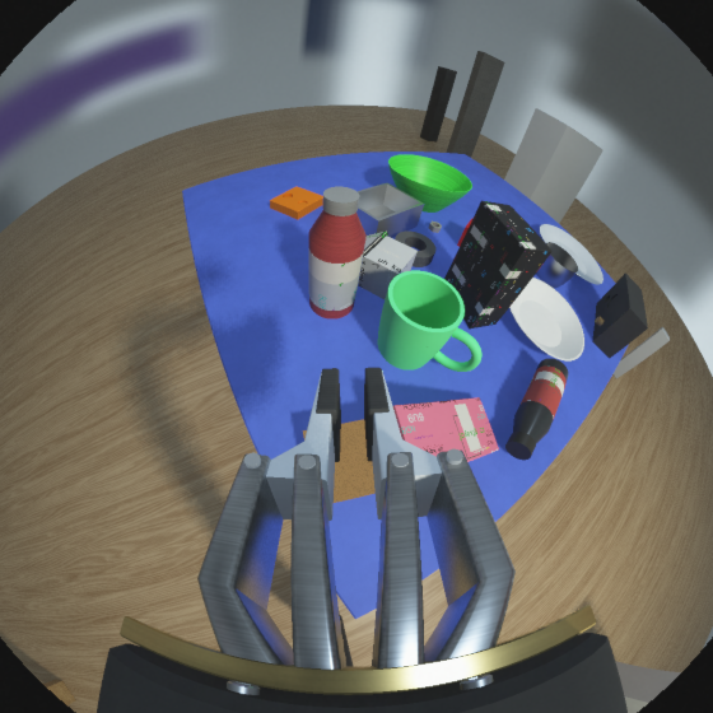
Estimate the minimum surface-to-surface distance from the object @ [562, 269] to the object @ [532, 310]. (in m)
Roughly 0.032 metres
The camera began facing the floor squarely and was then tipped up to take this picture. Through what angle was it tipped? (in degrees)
Roughly 30°
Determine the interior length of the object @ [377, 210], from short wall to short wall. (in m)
Roughly 0.097 metres
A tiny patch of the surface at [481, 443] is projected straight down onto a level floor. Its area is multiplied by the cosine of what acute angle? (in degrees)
Roughly 23°
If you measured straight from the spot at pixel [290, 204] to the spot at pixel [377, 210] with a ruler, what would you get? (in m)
Roughly 0.144 metres
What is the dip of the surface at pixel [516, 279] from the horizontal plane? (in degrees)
Roughly 90°
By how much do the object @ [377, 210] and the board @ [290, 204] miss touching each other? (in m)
Roughly 0.051 metres
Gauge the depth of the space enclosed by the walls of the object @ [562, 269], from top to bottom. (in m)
Roughly 0.052 metres
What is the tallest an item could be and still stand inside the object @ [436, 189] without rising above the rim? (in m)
Roughly 0.063 metres
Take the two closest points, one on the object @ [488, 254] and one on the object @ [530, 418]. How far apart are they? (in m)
Roughly 0.076 metres
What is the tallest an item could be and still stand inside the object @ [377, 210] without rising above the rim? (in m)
Roughly 0.042 metres
